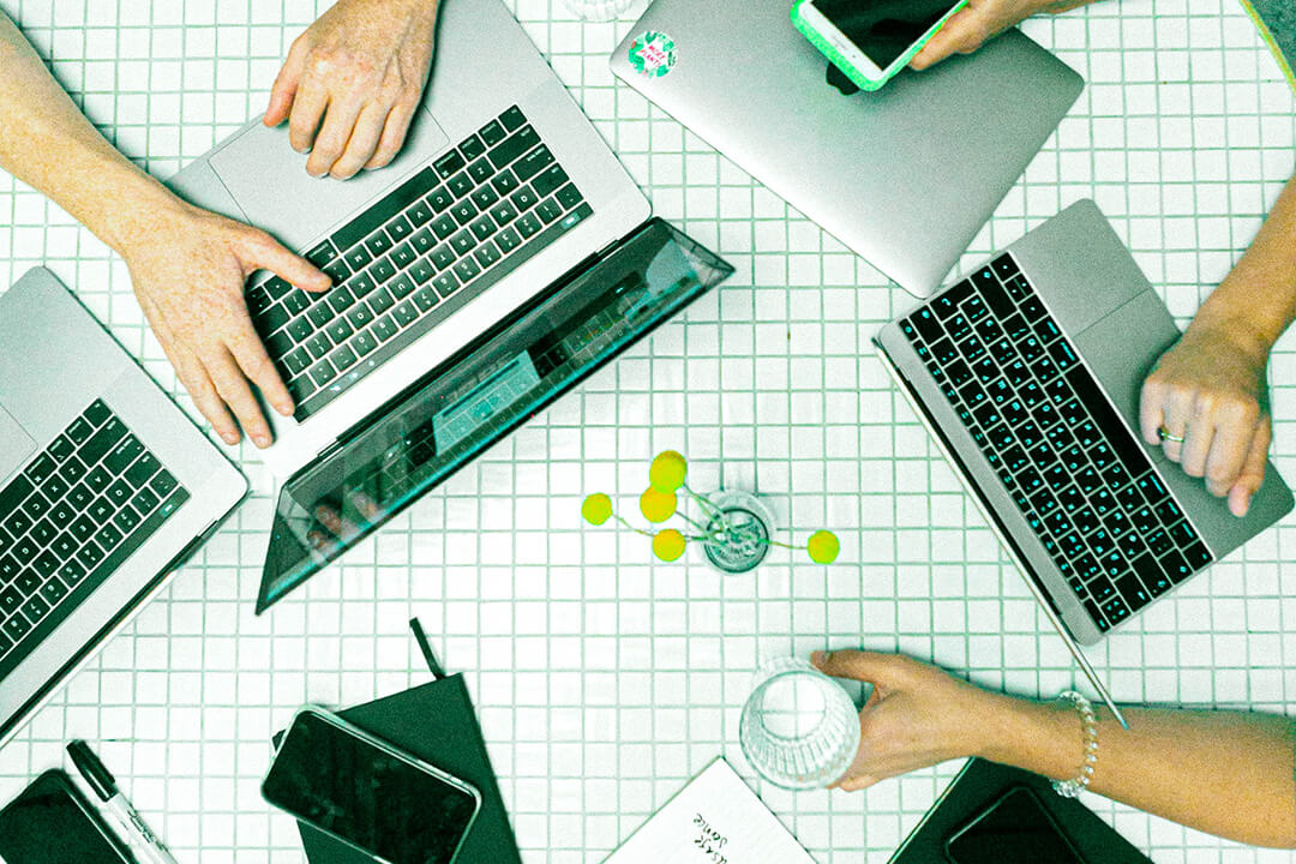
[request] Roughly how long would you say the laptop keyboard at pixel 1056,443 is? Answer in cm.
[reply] Approx. 25.7 centimeters.
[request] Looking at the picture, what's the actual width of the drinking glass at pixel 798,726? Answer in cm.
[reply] Approx. 8.2 centimeters.
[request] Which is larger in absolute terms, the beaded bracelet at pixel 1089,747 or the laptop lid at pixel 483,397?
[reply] The laptop lid.
